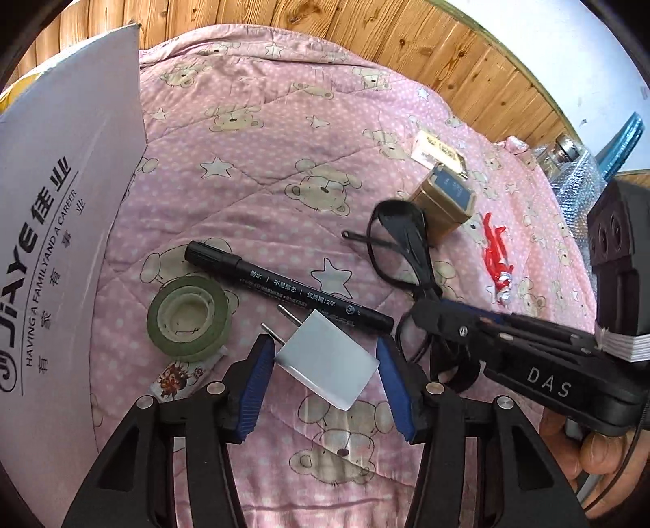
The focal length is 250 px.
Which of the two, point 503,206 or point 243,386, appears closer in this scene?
point 243,386

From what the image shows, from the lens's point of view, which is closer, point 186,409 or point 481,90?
point 186,409

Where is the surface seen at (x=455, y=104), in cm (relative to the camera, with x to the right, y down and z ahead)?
(27.3, -35.6, 37.8)

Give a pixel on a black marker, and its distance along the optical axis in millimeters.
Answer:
[284,284], 140 millimeters

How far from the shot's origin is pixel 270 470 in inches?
4.04

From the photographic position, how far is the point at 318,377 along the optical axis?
0.343 ft

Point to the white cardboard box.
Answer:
[61, 223]

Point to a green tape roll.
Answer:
(187,321)

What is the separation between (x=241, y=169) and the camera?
0.180 m

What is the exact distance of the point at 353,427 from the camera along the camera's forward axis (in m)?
0.126

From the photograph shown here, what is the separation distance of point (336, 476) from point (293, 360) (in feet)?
0.267

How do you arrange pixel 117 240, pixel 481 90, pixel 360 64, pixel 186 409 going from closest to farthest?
1. pixel 186 409
2. pixel 117 240
3. pixel 360 64
4. pixel 481 90

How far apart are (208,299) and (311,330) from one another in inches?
2.33

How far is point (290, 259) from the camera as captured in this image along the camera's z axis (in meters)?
0.160

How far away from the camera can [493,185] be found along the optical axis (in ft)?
1.067

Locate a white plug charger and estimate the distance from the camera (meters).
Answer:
[325, 362], 0.108 meters

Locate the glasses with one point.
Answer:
(402, 244)

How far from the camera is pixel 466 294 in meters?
0.196

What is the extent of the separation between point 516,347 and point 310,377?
93mm

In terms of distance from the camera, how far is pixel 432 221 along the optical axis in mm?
190

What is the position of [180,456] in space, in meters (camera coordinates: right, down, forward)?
(-0.077, 0.097, 0.090)

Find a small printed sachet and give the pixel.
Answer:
(175, 376)

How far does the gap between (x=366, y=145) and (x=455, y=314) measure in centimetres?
20.4
